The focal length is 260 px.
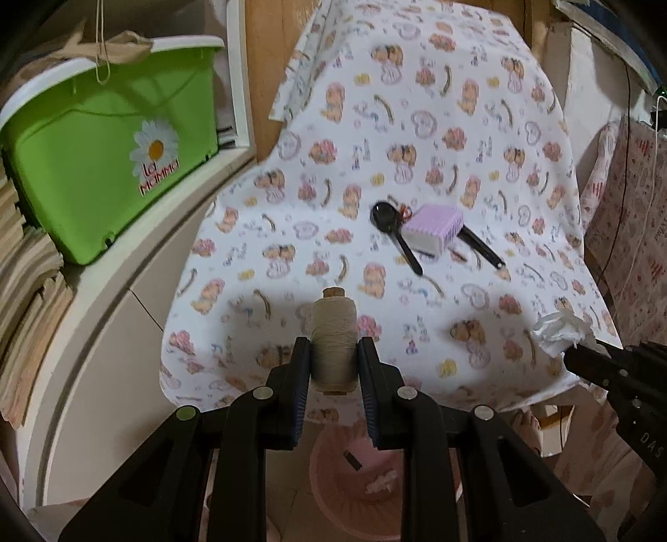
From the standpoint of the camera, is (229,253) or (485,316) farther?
(229,253)

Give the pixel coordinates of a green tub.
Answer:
(104,167)

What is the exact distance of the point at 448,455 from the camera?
4.9cm

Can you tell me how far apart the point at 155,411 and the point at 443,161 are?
58.0cm

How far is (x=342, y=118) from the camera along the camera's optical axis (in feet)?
0.831

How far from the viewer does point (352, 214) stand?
32.9 cm

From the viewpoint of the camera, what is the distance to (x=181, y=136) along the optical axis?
0.345 m

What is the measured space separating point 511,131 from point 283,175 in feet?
1.014

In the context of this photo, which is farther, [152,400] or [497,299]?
[152,400]

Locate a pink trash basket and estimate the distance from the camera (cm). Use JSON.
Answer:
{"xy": [354, 480], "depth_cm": 42.0}

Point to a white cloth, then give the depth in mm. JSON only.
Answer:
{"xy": [417, 125], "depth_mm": 258}

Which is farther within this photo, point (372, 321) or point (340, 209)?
point (340, 209)

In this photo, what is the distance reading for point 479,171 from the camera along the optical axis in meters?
0.281

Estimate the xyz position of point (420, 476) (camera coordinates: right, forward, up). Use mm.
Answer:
(21, 44, -46)

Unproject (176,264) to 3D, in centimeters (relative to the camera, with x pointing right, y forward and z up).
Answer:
(-25.1, 36.1, 2.3)

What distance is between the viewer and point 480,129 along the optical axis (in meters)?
0.243

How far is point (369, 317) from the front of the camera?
223 millimetres

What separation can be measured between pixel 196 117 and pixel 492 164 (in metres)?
0.504

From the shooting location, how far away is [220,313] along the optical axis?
0.223 metres

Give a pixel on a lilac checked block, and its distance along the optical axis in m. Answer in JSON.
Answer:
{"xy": [434, 227], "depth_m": 0.259}

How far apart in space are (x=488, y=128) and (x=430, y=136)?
0.084m

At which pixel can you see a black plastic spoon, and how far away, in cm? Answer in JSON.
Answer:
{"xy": [394, 230], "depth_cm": 29.1}
